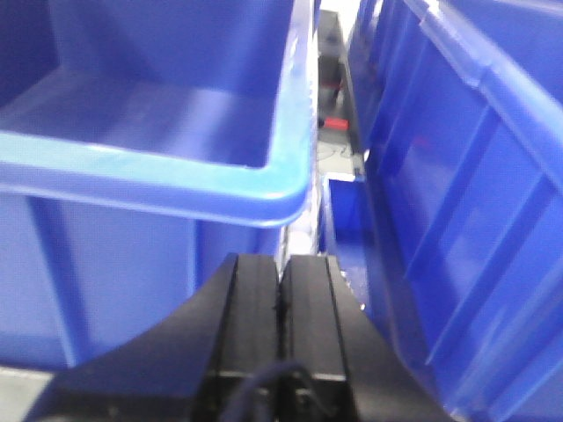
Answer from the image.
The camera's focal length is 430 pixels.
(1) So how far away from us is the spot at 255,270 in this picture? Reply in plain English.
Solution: The spot at 255,270 sits about 10.7 centimeters away.
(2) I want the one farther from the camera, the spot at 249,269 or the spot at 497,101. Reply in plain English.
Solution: Looks like the spot at 497,101.
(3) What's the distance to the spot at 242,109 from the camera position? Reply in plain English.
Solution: Somewhere near 58.4 centimeters.
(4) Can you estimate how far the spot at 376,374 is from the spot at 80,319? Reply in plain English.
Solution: Around 19.8 centimeters.
